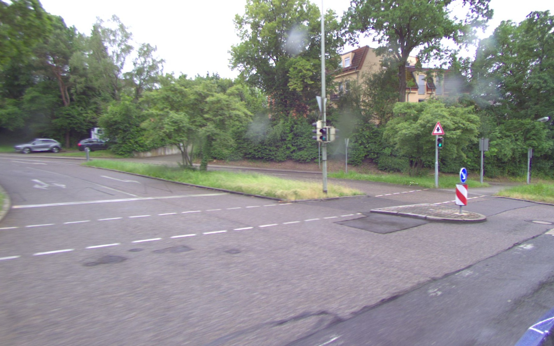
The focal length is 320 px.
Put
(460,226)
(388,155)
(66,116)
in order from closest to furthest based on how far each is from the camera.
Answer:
(460,226) → (388,155) → (66,116)

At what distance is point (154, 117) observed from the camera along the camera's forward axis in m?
18.6

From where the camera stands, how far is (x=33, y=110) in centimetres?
4176

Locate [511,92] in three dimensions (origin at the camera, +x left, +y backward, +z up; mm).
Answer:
(-28826, -38258, 9501)

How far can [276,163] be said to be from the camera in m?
32.1

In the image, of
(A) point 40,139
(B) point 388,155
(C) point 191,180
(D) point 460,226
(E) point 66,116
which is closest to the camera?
(D) point 460,226

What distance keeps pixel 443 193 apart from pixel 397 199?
328 cm

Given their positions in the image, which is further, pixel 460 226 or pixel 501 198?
pixel 501 198

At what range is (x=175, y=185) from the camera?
1617cm

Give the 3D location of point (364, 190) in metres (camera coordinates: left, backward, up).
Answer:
(-4.38, -15.73, -0.83)

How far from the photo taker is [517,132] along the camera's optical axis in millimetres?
30333

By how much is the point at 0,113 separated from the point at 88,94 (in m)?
10.1

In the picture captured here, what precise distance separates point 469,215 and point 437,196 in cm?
527

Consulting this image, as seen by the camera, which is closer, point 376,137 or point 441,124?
point 441,124

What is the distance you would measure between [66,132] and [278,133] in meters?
31.6

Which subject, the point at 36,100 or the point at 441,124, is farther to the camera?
the point at 36,100

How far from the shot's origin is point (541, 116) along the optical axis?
30.1 m

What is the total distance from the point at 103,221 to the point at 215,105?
38.2ft

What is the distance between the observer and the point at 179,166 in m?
21.0

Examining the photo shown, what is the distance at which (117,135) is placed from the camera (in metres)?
34.5

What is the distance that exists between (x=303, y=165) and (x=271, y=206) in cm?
2136

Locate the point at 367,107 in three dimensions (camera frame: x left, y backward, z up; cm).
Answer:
(-1033, -3588, 720)

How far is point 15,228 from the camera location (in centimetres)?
677
